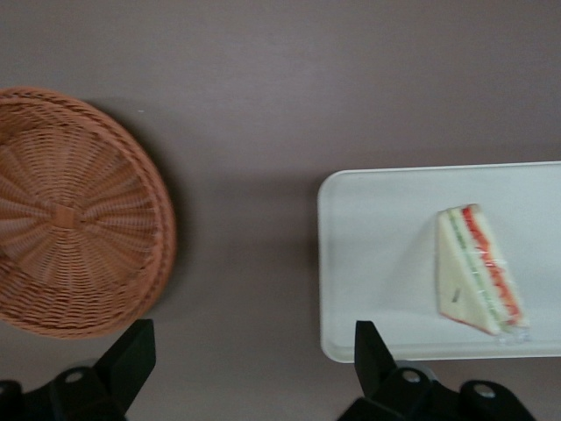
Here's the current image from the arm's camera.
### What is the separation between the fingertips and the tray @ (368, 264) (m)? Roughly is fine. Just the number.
0.30

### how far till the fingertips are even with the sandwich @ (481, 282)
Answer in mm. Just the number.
191

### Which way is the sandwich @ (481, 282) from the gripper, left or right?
right

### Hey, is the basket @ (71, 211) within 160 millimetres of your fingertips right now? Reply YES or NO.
NO

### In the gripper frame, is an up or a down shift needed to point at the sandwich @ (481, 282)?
down

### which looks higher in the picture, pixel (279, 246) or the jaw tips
pixel (279, 246)

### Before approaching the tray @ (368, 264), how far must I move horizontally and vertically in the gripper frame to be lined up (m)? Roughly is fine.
right: 0.12; down: 0.06

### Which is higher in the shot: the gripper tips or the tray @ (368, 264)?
the tray @ (368, 264)

